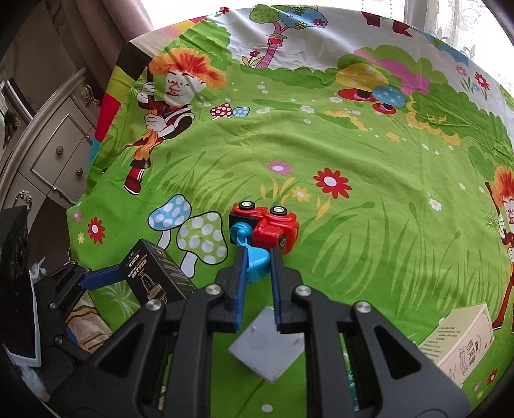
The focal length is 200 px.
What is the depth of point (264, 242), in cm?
13.5
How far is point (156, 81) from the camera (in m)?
0.237
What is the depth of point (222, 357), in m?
0.126
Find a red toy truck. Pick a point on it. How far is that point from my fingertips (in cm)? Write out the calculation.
Where the fingertips would meet: pixel (261, 254), depth ≈ 12.9 cm
Red toy truck: pixel (275, 227), depth ≈ 14.1 cm
Forward = object depth − fingertip depth = 14.1 − 12.9 = 1.2 cm
Right of the fingertips ≈ 1.0 cm
Down from the fingertips ≈ -1.7 cm
Distance = √(forward² + right² + down²) = √(1.2² + 1.0² + (-1.7)²) = 2.3 cm
